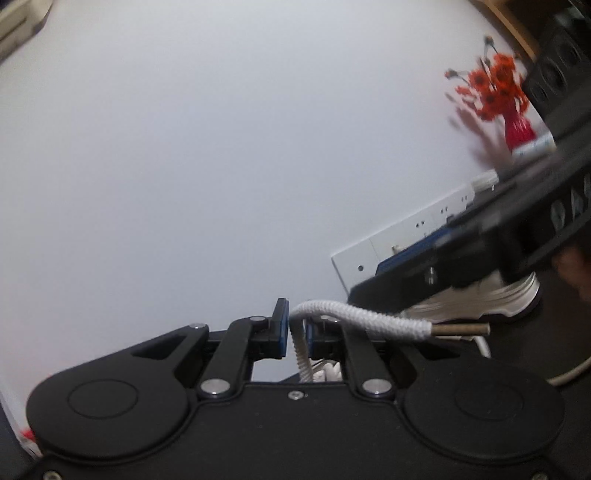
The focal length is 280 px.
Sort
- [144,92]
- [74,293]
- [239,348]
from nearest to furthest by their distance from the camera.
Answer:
1. [239,348]
2. [74,293]
3. [144,92]

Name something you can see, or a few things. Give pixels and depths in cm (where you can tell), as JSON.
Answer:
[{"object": "white sneaker", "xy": [480, 299], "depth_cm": 30.9}, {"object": "white shoelace", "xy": [355, 314]}, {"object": "metal aglet", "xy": [462, 329]}, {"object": "dark table", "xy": [517, 339], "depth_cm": 23.4}]

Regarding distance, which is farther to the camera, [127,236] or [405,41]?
[405,41]

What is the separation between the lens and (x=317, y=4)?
2.180 ft

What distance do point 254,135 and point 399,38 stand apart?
0.659 meters

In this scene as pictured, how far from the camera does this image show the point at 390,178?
0.603 meters

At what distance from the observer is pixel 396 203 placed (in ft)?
1.953

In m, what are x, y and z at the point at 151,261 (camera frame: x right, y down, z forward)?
(-0.274, 0.043, 0.474)

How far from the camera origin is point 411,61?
69.5cm

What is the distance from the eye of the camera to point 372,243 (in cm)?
56.4

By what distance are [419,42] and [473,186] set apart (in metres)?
0.608

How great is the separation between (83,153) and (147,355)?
2.084ft

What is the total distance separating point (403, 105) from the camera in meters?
0.651

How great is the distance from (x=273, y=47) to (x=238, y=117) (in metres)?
0.252

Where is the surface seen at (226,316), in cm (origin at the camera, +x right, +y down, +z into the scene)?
(-12.8, 14.4, 48.7)

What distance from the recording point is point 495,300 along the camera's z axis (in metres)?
0.287

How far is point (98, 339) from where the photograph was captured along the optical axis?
42.3cm
